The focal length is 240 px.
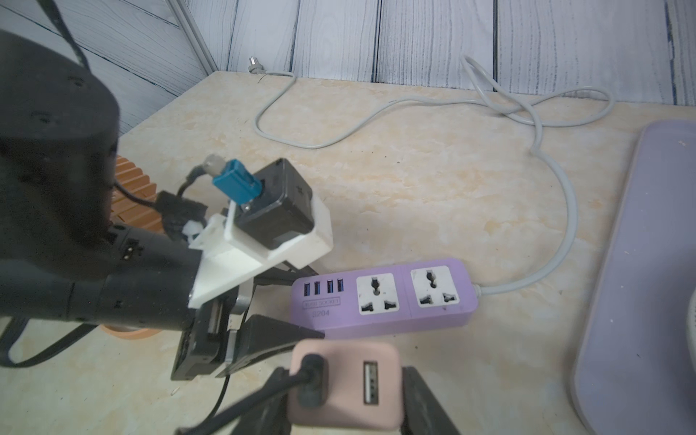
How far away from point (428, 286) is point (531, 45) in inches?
15.62

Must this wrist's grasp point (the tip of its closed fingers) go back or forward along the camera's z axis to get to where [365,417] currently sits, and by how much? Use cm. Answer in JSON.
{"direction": "back", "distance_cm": 1.8}

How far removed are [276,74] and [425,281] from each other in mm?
566

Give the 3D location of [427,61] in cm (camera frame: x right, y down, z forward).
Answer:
(14.9, -27.6, 43.3)

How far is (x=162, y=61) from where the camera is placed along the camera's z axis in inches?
23.42

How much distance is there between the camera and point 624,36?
1.033 ft

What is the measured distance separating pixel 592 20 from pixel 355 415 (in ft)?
1.662

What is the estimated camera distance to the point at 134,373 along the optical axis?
8.91 inches

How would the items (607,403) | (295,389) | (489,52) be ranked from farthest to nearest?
(489,52), (607,403), (295,389)

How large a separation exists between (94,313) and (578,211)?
15.73 inches

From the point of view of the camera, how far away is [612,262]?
0.217 metres

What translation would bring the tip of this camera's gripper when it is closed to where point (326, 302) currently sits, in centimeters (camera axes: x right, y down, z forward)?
(-1.5, 0.7, 10.7)

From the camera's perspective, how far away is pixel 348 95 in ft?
1.497

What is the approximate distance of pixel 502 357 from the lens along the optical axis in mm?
190

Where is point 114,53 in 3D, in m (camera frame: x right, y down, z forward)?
(-0.503, -0.358, 0.533)

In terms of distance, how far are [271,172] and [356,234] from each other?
165 millimetres

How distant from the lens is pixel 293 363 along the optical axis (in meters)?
0.083

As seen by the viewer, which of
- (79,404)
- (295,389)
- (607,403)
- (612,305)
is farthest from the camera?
(79,404)

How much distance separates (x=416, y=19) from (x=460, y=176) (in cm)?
28.5

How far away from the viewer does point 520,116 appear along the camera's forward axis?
0.347 meters

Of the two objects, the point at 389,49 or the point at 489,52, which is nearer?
the point at 489,52

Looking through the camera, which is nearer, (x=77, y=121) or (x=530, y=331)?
(x=77, y=121)

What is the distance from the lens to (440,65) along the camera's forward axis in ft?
1.406

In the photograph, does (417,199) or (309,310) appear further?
(417,199)

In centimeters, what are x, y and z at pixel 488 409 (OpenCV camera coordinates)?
(10.4, 12.1, 17.4)

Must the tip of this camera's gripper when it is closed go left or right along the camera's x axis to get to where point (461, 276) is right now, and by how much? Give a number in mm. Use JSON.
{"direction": "right", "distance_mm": 95}

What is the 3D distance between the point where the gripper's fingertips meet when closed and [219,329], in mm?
92
